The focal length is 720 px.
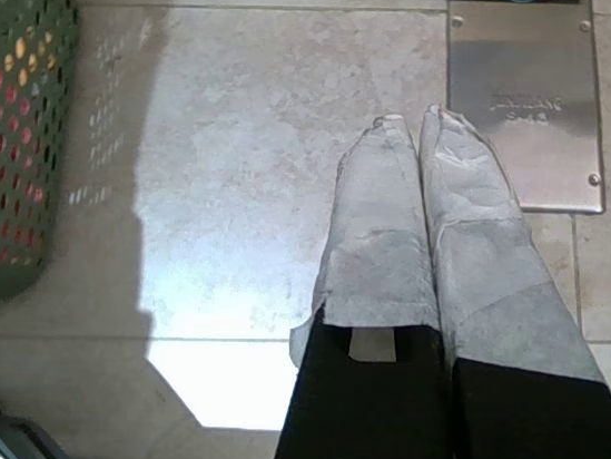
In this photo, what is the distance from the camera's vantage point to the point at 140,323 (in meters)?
0.692

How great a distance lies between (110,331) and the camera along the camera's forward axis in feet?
2.268

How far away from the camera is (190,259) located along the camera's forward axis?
0.689 m

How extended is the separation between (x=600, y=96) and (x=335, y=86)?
264 mm

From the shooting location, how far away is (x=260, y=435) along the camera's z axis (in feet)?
2.186

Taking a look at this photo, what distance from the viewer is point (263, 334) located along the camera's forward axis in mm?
677

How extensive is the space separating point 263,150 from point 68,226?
0.196 metres

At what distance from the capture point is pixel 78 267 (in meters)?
0.691

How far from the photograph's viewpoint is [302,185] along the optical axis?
27.23 inches

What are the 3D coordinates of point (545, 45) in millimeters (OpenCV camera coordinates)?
(243, -186, 694)

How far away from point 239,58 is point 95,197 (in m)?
0.193

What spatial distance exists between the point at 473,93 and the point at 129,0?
35.9 centimetres

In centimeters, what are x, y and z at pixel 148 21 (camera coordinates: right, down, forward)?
(-15.7, -20.9, 71.6)

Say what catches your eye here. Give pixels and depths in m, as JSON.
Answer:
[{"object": "small metal floor plate", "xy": [528, 96], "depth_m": 0.688}]

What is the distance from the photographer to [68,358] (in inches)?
27.06
